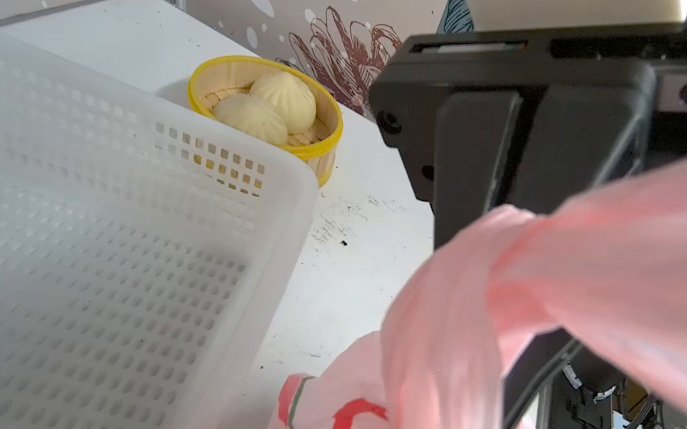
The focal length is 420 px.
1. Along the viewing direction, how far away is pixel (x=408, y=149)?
roughly 0.130 m
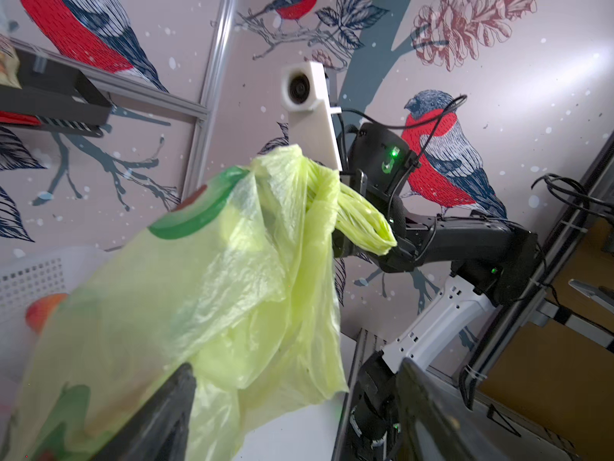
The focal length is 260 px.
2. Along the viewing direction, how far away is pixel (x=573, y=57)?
roughly 0.572 m
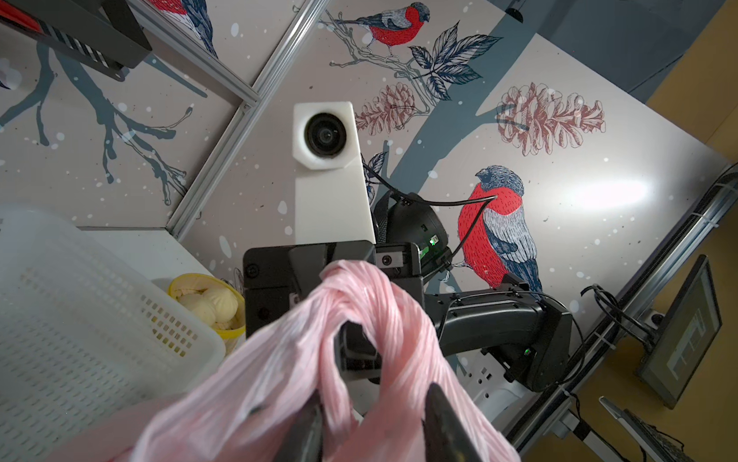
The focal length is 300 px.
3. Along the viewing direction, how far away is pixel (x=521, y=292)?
roughly 0.373 m
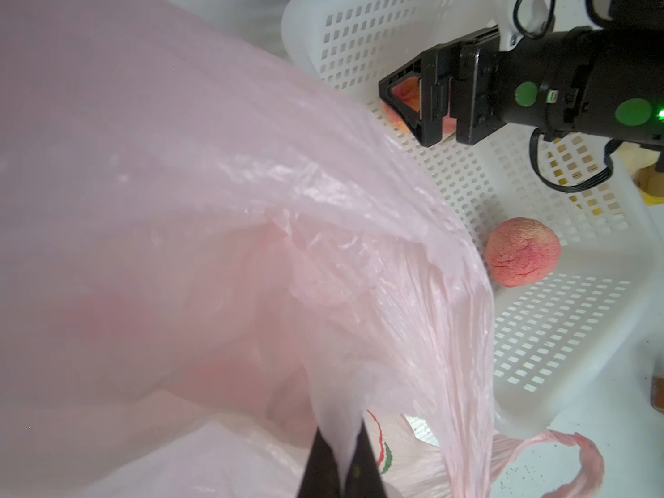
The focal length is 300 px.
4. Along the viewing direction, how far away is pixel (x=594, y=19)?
roughly 0.163 m
